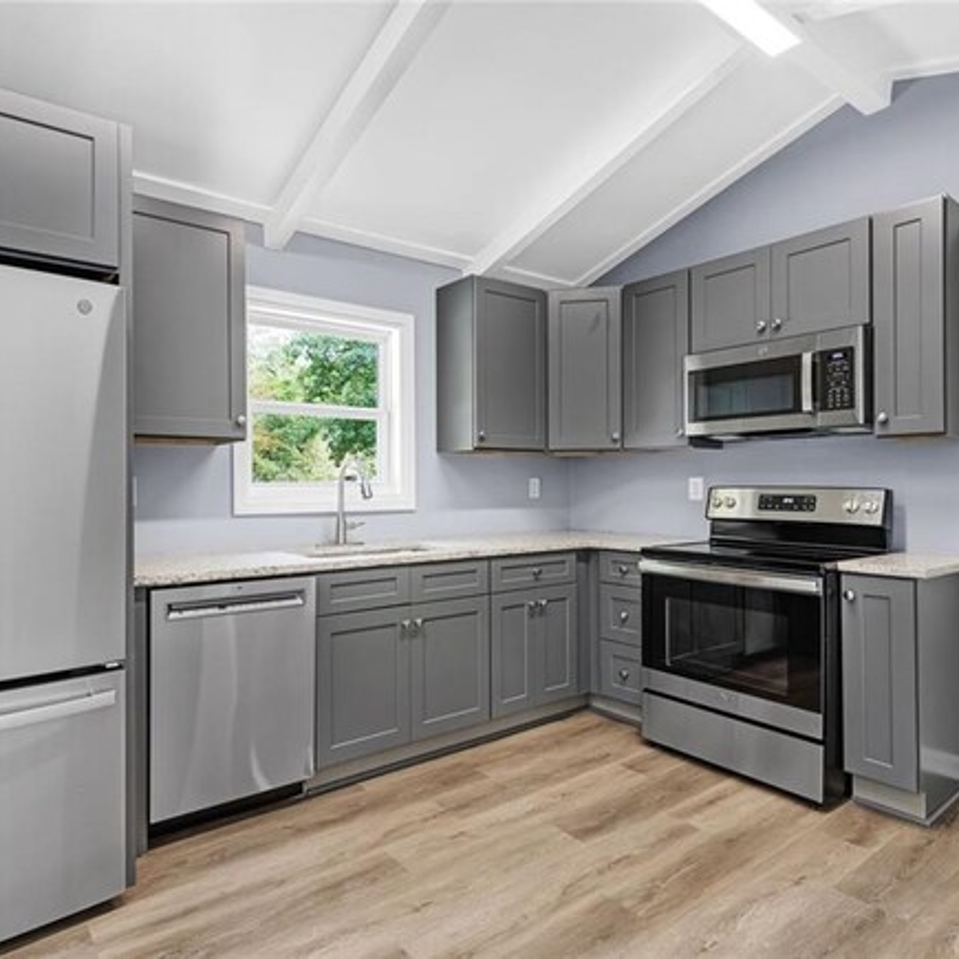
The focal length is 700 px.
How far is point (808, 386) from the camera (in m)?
3.010
